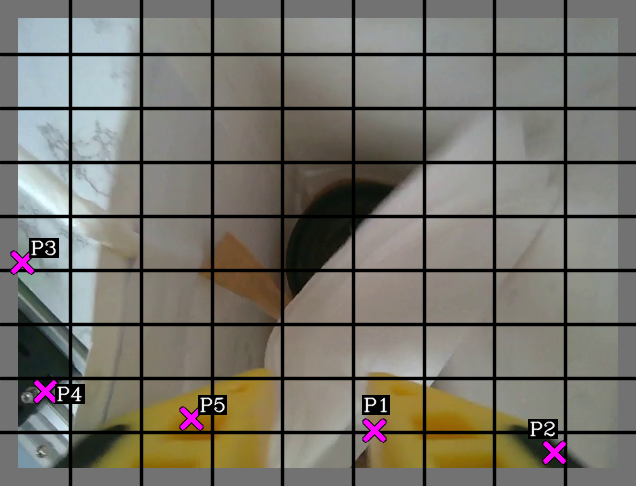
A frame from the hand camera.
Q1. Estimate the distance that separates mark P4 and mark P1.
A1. About 36.1cm.

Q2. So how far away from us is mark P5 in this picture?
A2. About 7.1cm from the camera.

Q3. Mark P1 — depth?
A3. Somewhere near 8.0cm.

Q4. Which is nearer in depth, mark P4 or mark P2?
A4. Pretty sure it's mark P2.

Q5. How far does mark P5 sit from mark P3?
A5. It comes to 36.3cm.

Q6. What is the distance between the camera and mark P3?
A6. The camera is 33.7cm from mark P3.

